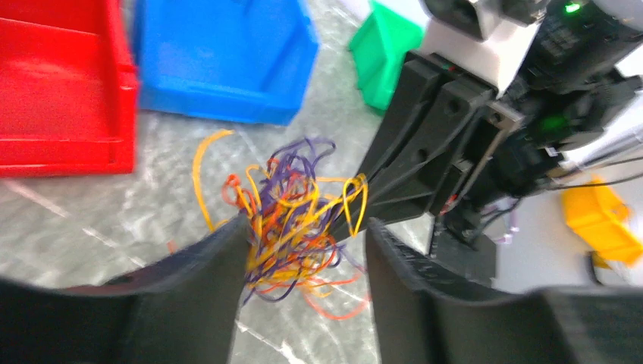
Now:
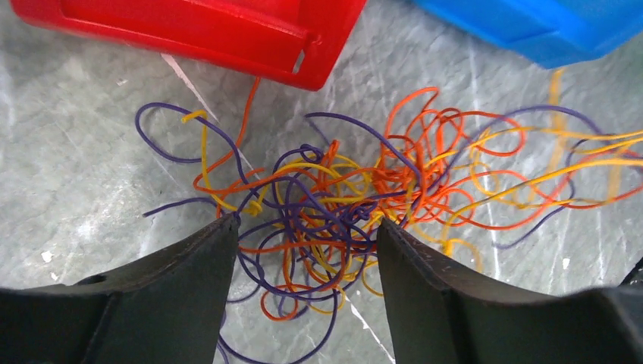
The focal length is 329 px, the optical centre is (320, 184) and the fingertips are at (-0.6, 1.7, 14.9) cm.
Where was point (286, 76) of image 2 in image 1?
[106, 167]
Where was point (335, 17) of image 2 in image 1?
[125, 125]
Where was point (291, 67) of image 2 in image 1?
[107, 160]
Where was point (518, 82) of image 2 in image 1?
[282, 140]
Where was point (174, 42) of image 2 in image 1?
[16, 166]
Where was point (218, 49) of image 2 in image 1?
[50, 162]
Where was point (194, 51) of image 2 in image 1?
[34, 169]
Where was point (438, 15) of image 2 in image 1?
[209, 118]
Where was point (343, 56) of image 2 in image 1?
[153, 156]
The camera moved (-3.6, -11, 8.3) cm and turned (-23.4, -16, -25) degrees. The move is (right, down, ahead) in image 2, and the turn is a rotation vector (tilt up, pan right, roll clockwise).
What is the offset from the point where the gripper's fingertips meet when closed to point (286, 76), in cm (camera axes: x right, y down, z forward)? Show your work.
Same point in image 1: (106, 167)
Lens distortion: small
Corrected for the turn = (106, 167) rotated by (23.4, 16, 25) degrees = (251, -40)
Parallax in y = -40 − 76 = -116 px
Pixels from centre = -40 − 184 = -224 px
Depth = (focal length × move down − pixels from centre × move ahead) ÷ parallax = (329 × (-11) − (-224) × 8.3) ÷ (-116) = (-3619 − (-1859.2)) ÷ (-116) = -1759.8 ÷ (-116) = 15.2 cm
Right of the camera = (x − centre x) × depth ÷ focal length = (286 − 320) × 15.2 ÷ 329 = -1.6 cm
Down from the camera = (y − centre y) × depth ÷ focal length = (76 − 184) × 15.2 ÷ 329 = -5.0 cm
Offset = (right, down, depth) − fingertips = (-1.6, -5.0, 15.2) − (-0.6, 1.7, 14.9) = (-1.0, -6.7, 0.3) cm
Would closing now pinch that exact spot? no
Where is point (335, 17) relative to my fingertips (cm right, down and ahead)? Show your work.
Same point in image 1: (125, 125)
Lens distortion: small
Corrected for the turn = (125, 125) rotated by (23.4, 16, 25) degrees = (281, -85)
Parallax in y = -85 − 17 = -102 px
Pixels from centre = -85 − 184 = -269 px
Depth = (focal length × move down − pixels from centre × move ahead) ÷ parallax = (329 × (-11) − (-269) × 8.3) ÷ (-102) = (-3619 − (-2232.7)) ÷ (-102) = -1386.3 ÷ (-102) = 13.6 cm
Right of the camera = (x − centre x) × depth ÷ focal length = (335 − 320) × 13.6 ÷ 329 = 0.6 cm
Down from the camera = (y − centre y) × depth ÷ focal length = (17 − 184) × 13.6 ÷ 329 = -6.9 cm
Offset = (right, down, depth) − fingertips = (0.6, -6.9, 13.6) − (-0.6, 1.7, 14.9) = (1.2, -8.6, -1.3) cm
Would closing now pinch that exact spot? no
